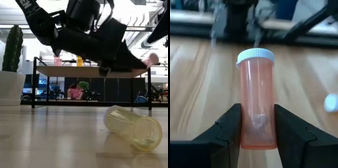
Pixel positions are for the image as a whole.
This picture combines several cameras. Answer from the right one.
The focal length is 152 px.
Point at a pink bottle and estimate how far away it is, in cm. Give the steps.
Location: (256, 101)
Endpoints: (254, 48), (258, 149)
Apparent size = √((258 − 254)² + (149 − 48)²) = 101 px
True size ≈ 6.6 cm
Distance = focal length × true size / apparent size = 152 × 6.6 / 101 = 9.9 cm
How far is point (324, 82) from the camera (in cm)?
30.2
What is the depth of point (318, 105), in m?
0.255
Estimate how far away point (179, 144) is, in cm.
3.4
